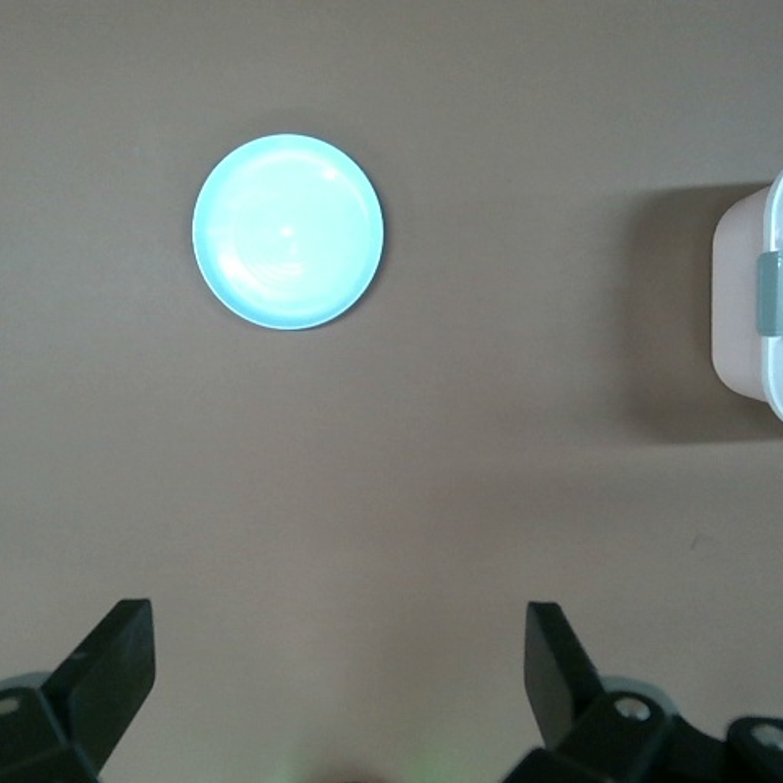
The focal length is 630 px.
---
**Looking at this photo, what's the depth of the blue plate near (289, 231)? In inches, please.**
24.5

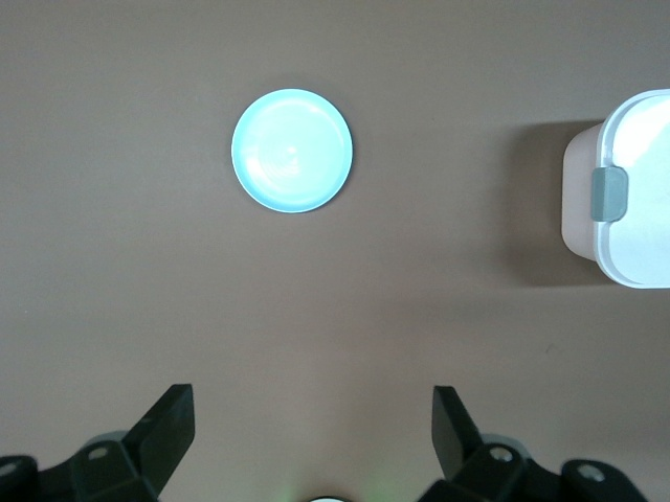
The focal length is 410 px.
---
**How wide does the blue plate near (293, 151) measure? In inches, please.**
7.3

